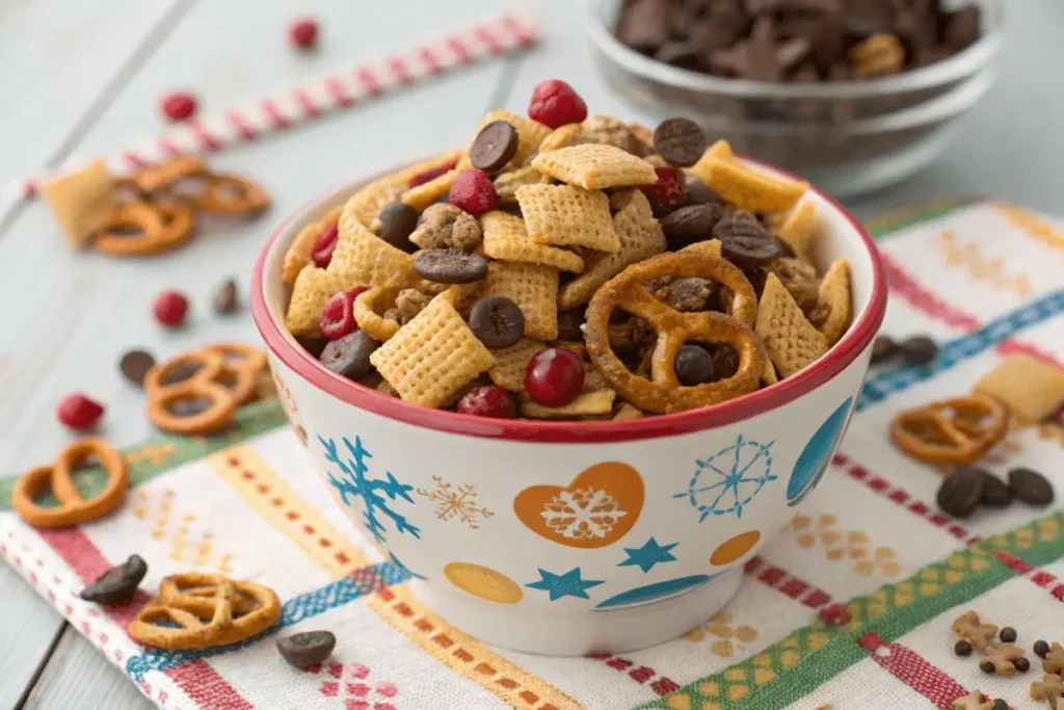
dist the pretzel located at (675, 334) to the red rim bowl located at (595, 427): 3.2 cm
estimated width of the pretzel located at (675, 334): 3.5 cm
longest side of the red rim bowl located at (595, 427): 11.7 cm
